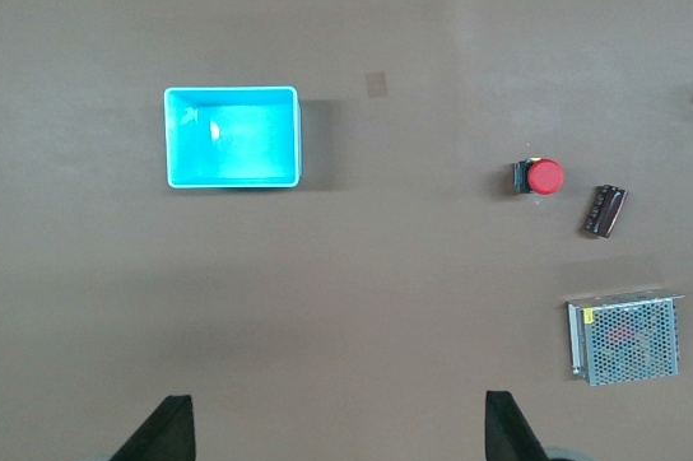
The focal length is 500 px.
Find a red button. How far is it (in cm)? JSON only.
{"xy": [545, 175], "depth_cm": 53.0}
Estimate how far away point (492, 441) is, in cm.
14.2
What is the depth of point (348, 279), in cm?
61.8
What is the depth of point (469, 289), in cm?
62.0
